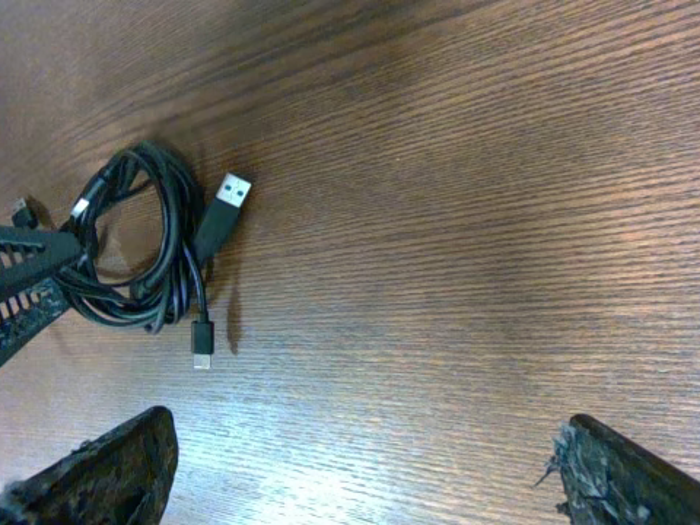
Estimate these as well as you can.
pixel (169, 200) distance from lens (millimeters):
233
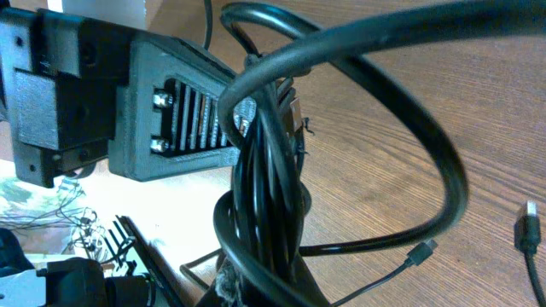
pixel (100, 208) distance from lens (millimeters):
646
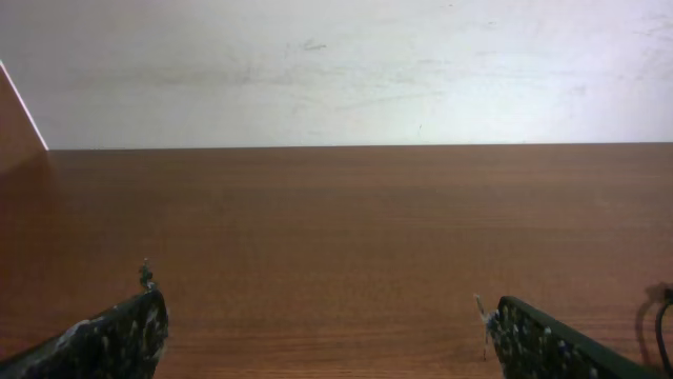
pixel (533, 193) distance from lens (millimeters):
473
